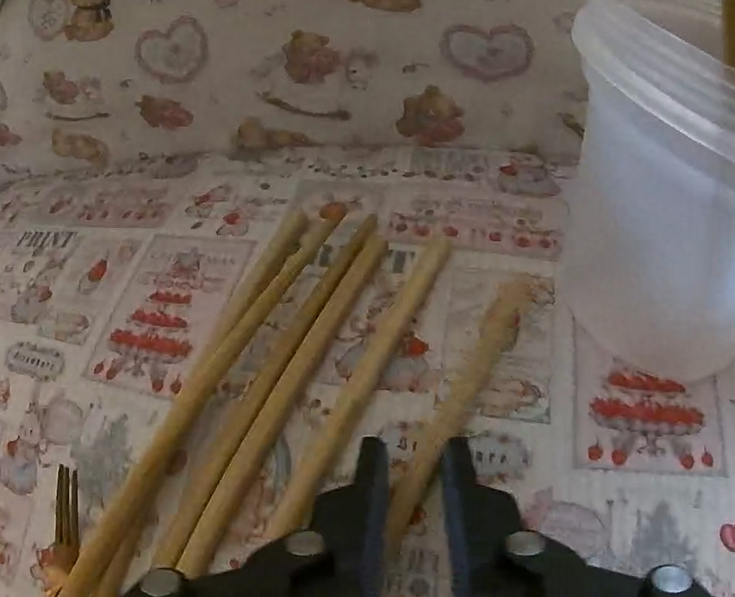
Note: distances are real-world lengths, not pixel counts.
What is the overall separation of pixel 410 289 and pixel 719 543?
13.2 centimetres

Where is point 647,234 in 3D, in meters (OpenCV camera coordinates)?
(0.066, -0.016, 0.099)

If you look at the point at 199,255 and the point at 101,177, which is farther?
the point at 101,177

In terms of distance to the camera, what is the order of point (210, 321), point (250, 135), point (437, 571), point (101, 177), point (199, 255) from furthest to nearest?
point (101, 177) > point (250, 135) > point (199, 255) > point (210, 321) > point (437, 571)

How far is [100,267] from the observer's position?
197mm

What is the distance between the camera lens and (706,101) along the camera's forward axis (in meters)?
0.064

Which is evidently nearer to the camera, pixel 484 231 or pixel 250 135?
pixel 484 231

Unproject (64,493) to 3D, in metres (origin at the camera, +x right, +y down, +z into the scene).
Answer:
(-0.105, 0.063, 0.128)

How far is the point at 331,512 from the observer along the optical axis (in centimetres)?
8.7

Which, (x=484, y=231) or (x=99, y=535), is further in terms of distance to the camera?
(x=484, y=231)

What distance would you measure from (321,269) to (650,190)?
11.8cm

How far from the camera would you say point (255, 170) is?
8.67 inches

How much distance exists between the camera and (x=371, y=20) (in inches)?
6.43

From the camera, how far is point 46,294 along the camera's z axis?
7.59 inches

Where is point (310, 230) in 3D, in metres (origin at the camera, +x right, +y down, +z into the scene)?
(-0.023, -0.027, 0.189)

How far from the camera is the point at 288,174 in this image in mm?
215

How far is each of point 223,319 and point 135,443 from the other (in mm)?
55

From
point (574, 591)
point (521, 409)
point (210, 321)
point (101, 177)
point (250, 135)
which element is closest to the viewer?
point (574, 591)

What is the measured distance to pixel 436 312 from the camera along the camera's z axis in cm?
15.9

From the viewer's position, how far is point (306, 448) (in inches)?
5.33

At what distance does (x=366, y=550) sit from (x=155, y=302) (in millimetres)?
139

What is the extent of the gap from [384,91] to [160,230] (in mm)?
117

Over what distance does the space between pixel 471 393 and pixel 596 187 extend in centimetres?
7.0
